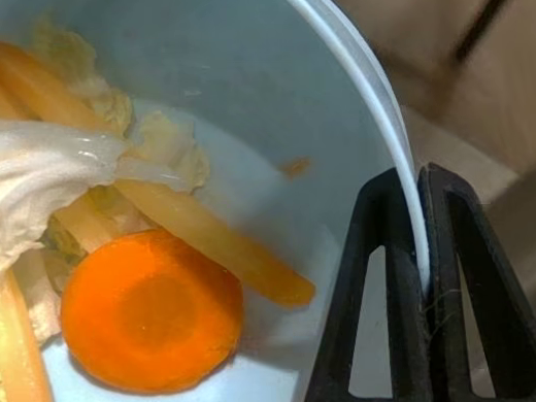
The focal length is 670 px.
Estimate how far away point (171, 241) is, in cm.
16.6
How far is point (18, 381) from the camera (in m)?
0.147
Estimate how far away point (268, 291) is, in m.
0.172
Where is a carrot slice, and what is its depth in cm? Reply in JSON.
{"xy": [149, 298], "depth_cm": 16.5}
